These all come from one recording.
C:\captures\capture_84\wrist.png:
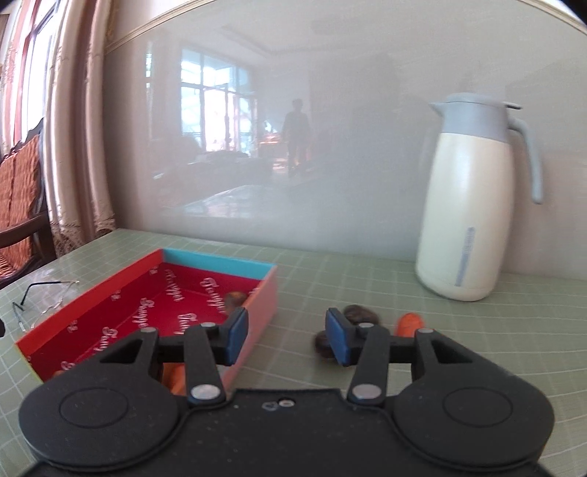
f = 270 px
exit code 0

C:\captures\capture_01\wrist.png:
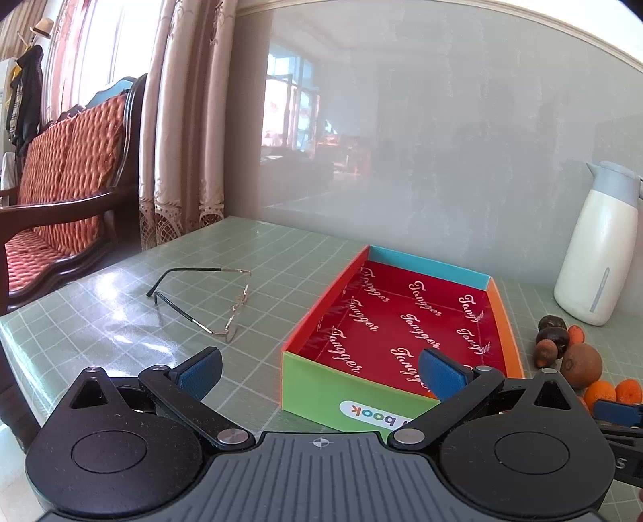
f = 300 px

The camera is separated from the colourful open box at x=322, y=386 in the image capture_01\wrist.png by 6.7 in.
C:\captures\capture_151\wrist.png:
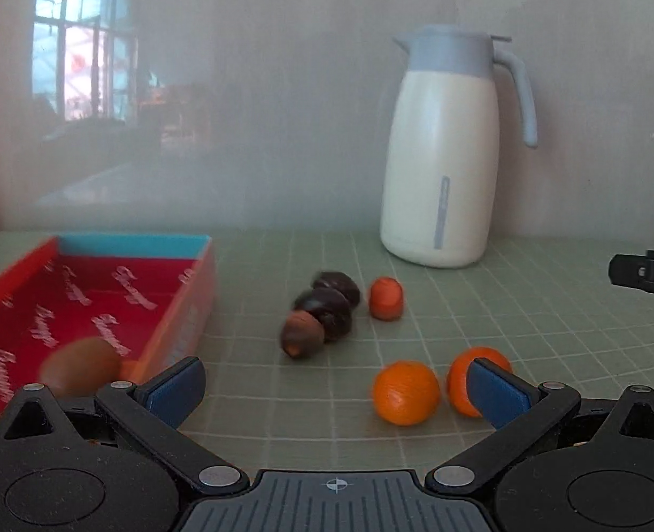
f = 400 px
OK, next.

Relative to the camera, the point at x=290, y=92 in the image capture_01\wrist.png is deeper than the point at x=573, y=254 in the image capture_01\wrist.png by 7.4 in.
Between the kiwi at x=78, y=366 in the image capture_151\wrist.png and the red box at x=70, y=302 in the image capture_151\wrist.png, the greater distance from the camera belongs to the red box.
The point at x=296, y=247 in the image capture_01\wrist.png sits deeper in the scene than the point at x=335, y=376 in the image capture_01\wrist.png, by 13.1 in.
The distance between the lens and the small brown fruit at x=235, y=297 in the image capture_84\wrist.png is 11.2 in.
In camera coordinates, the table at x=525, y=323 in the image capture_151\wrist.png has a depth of 12.6 in.
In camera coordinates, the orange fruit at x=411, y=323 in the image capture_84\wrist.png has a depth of 9.3 in.
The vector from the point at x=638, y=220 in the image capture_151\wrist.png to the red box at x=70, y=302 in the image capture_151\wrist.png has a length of 31.7 in.
